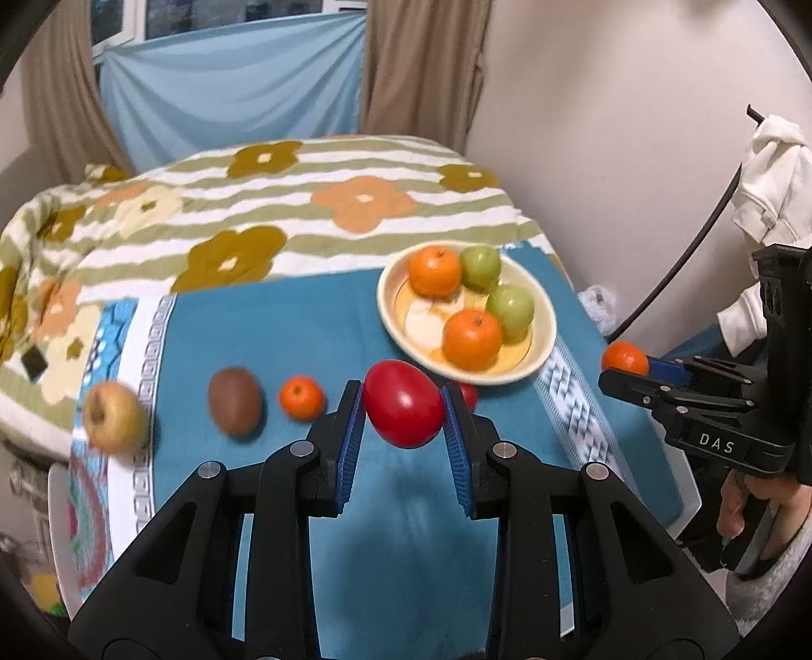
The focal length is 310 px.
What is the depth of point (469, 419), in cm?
9.1
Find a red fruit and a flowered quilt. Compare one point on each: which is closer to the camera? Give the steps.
Red fruit: pixel (401, 399), depth: about 10.1 cm
Flowered quilt: pixel (292, 207), depth: about 76.6 cm
Compare the depths: 10.1 < 76.6
Answer: red fruit
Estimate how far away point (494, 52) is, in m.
0.95
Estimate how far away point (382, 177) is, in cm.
92.0
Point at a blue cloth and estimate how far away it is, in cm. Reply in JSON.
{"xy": [178, 97], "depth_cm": 88.0}
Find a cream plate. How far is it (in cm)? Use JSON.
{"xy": [412, 322], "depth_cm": 33.3}
